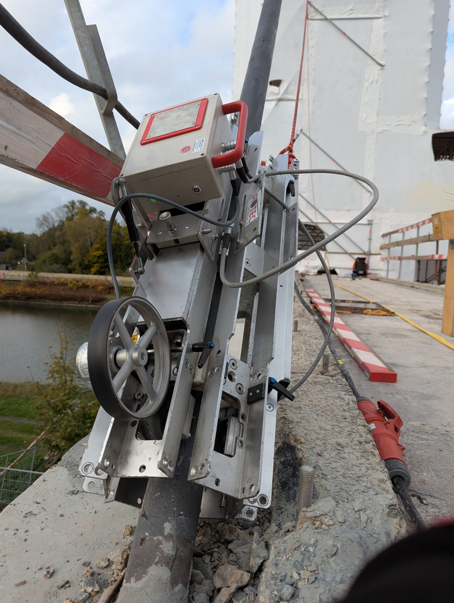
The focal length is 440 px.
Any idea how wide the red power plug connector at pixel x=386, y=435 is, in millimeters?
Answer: 76 millimeters
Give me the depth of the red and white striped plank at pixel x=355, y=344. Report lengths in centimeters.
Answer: 175.0 centimeters
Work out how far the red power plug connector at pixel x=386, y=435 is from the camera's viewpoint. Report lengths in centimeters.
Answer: 99.7 centimeters
